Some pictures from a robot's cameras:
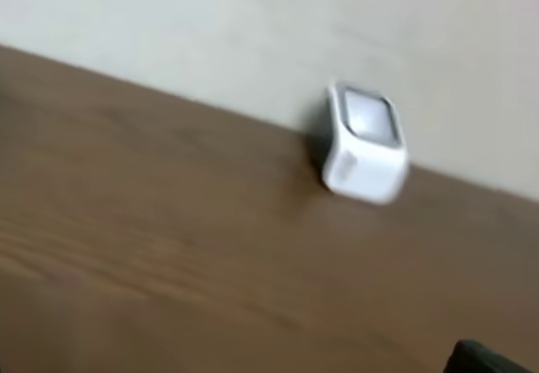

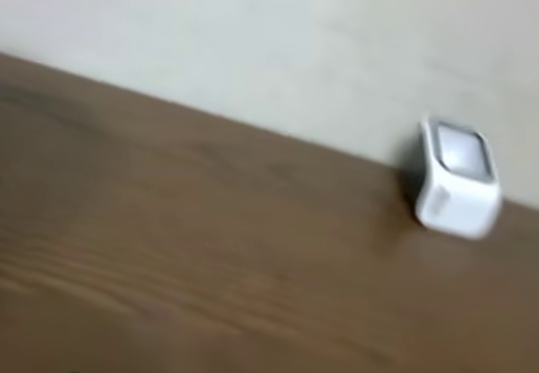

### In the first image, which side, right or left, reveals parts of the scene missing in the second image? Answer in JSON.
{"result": "right"}

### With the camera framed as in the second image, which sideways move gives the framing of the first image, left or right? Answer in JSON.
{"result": "right"}

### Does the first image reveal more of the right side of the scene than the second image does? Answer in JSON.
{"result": "yes"}

